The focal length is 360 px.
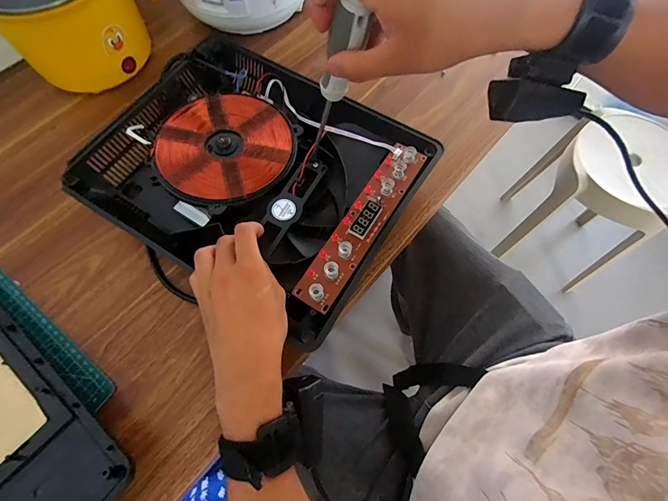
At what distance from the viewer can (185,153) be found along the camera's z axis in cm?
40.0

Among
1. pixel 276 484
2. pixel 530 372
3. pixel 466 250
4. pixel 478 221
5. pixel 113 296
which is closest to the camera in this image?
pixel 276 484

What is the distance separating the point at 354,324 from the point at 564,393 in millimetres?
849

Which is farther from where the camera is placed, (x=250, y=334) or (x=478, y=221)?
(x=478, y=221)

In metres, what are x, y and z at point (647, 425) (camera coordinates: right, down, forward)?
(0.194, 0.109, 0.223)

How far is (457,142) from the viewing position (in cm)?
47.1

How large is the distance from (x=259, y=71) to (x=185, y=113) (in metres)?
0.12

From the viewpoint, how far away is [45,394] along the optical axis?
0.33m

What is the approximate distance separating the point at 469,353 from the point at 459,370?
39 millimetres

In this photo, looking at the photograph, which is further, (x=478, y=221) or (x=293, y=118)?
(x=478, y=221)

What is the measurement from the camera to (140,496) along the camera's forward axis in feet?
1.06

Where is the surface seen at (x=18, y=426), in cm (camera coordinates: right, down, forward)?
(-27.1, 15.1, 30.9)

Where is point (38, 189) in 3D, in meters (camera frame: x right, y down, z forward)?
(-0.366, -0.075, 0.446)

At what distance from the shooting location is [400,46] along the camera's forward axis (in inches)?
9.38

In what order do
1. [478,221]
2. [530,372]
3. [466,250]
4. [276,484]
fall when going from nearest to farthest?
[276,484] → [530,372] → [466,250] → [478,221]

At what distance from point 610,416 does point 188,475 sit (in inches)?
13.59

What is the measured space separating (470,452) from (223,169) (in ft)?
1.24

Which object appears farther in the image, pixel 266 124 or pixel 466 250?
pixel 466 250

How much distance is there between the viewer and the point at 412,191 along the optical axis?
15.87 inches

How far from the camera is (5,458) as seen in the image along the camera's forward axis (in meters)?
0.29

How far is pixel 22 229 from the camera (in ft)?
1.38

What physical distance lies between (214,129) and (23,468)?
0.36 metres

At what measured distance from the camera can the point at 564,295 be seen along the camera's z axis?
1.13 m
